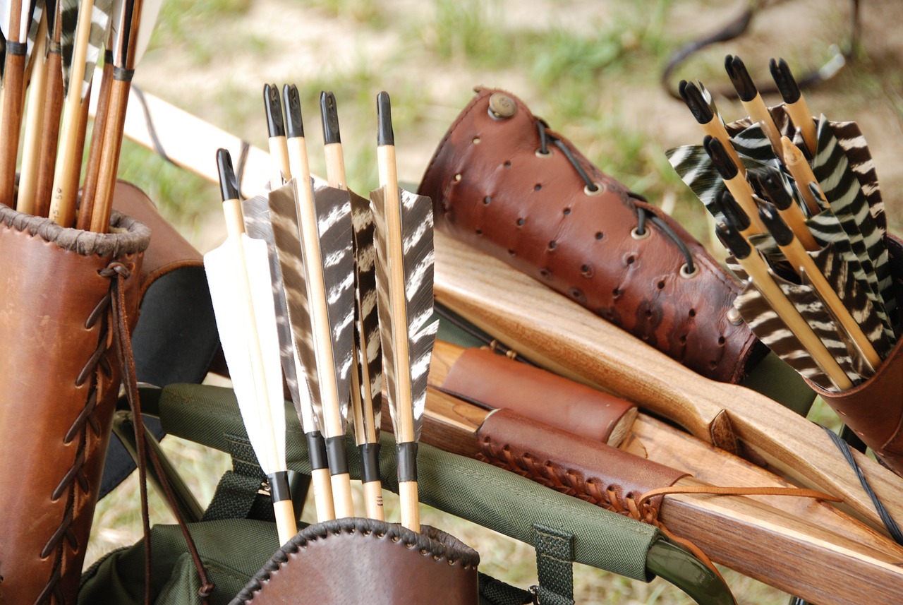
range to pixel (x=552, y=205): 81.2 centimeters
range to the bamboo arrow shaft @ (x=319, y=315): 63.5 centimeters
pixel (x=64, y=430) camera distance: 64.7 centimeters
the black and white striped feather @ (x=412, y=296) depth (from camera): 65.9 centimeters
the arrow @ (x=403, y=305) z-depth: 65.0 centimeters
